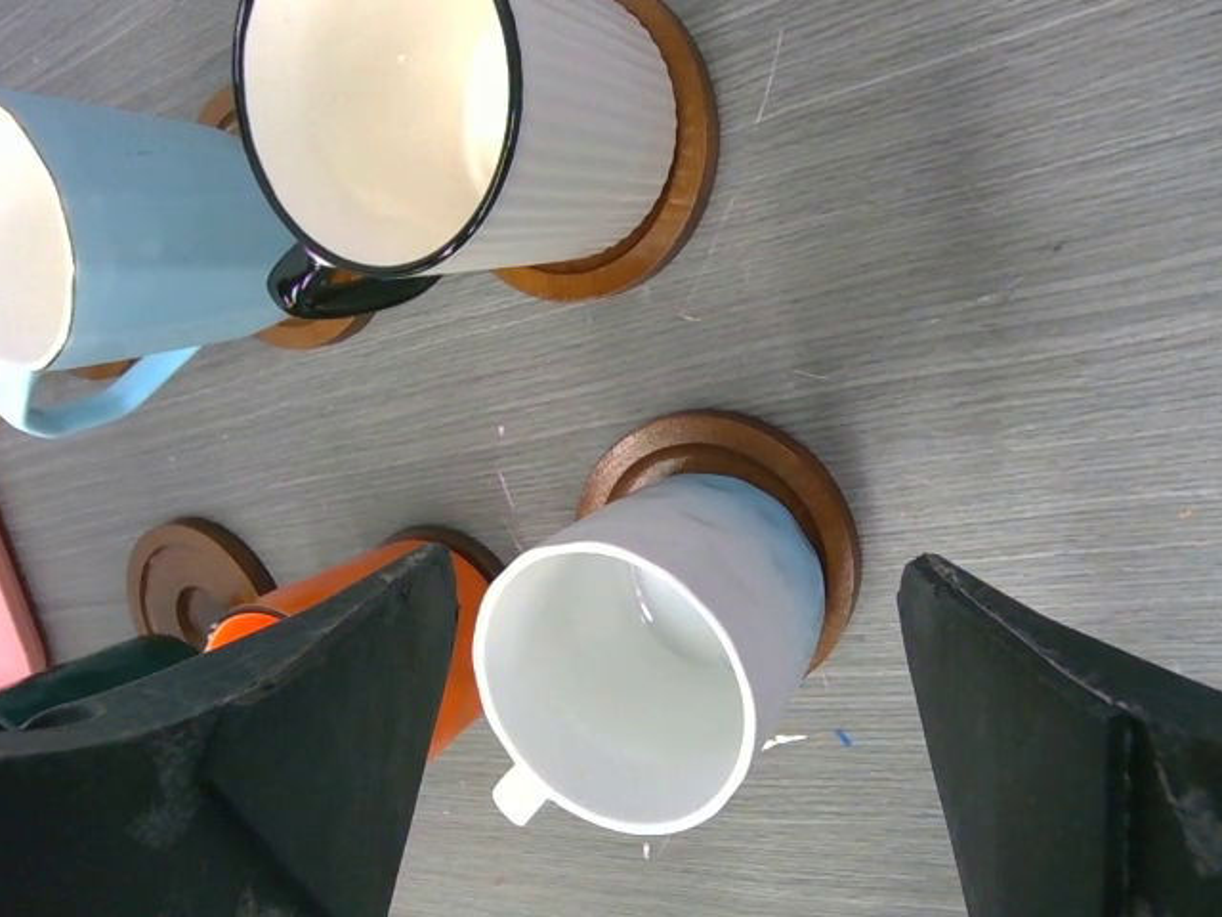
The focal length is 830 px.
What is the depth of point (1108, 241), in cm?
23.7
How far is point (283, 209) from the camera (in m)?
0.22
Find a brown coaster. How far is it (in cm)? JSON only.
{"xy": [699, 440], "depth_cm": 29.3}
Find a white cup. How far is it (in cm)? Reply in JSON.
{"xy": [457, 123], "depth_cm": 28.0}
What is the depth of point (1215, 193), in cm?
22.4
